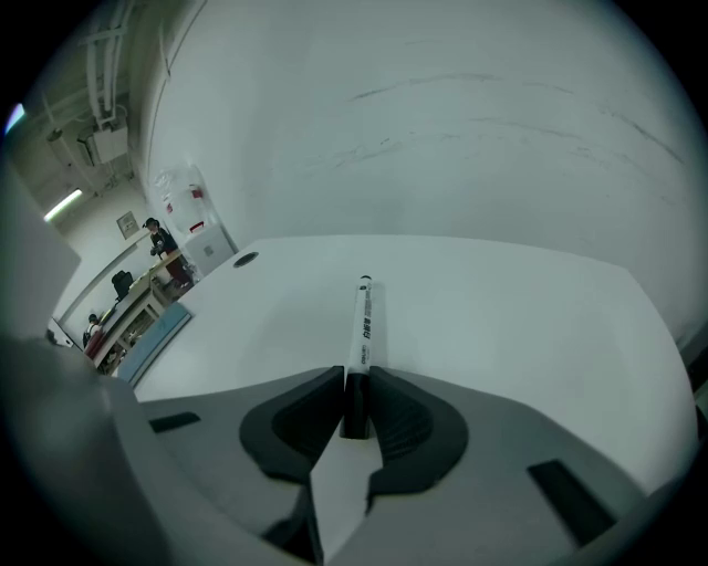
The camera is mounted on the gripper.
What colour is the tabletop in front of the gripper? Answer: White
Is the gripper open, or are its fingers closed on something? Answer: The gripper's fingers are closed on something.
How much depth separates pixel (357, 169) from pixel (205, 227)? I need it in cm. Number only. Answer: 47.2
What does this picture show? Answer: A gripper's black fingertips hold a white marker pen over a white table beside a pale wall, with people in a room in the background at left.
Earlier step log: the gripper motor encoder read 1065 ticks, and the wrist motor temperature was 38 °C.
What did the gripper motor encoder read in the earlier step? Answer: 1065 ticks
So how far away from us is pixel (468, 362) in this picture? I need it in cm. Number only. Answer: 10.4
